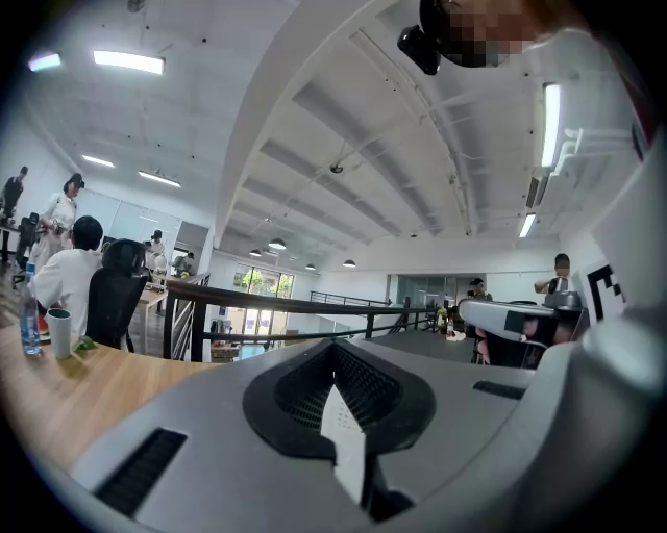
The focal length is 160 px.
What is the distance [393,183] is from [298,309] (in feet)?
10.77

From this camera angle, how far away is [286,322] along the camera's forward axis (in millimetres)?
7739

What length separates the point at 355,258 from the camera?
6993mm

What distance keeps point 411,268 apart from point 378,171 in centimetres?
381.4

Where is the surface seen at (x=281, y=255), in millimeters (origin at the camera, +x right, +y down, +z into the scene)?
(-2295, -386, 6925)

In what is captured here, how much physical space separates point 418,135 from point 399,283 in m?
5.18

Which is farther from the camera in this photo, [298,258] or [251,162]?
[298,258]

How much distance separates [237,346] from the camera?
641.0 centimetres

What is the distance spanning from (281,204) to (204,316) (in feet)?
14.65

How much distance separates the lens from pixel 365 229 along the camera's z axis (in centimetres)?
615.3

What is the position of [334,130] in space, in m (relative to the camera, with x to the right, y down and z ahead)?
(0.020, -2.074, 2.016)

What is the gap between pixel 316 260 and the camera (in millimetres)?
7654

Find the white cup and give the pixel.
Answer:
(57, 331)

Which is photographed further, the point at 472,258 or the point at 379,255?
the point at 379,255

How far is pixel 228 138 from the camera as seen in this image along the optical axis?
7.745 feet

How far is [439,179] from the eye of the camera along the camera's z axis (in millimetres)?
2735

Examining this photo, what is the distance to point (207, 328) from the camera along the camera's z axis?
2.35m

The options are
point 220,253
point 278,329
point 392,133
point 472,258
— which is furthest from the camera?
point 278,329
